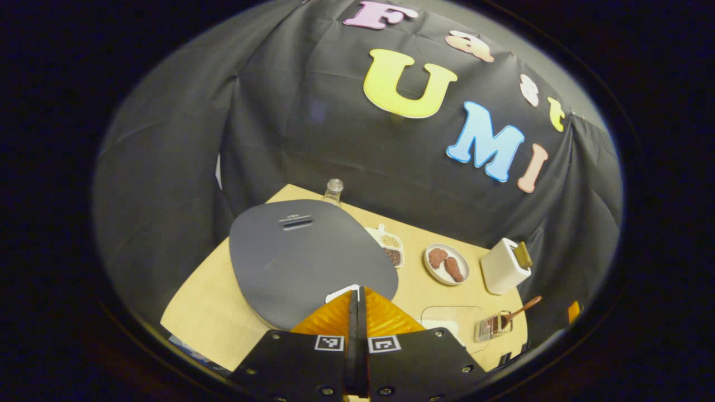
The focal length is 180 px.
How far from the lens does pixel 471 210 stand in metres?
0.76

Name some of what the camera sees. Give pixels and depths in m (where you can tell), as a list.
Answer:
- white button (342, 291)
- rice cooker (304, 252): 0.241 m

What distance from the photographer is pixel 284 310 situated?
0.16 m

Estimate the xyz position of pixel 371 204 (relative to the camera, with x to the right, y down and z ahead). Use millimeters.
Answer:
(56, -9, 788)

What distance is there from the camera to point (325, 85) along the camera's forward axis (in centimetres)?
51.7

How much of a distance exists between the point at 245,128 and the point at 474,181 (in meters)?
1.04

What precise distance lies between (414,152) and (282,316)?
2.262 ft

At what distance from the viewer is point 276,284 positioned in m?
0.18

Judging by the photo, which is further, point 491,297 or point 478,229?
point 478,229

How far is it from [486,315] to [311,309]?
632 millimetres

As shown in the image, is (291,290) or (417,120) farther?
(417,120)

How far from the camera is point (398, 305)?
15.73 inches

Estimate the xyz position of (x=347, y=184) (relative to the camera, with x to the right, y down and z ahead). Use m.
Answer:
(-0.048, -0.104, 0.742)

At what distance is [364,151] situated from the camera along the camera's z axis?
2.160ft

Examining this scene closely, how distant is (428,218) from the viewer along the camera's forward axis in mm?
802

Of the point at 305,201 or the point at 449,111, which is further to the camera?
the point at 449,111

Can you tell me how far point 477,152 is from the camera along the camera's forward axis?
0.60 m

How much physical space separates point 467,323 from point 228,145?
47.50 inches
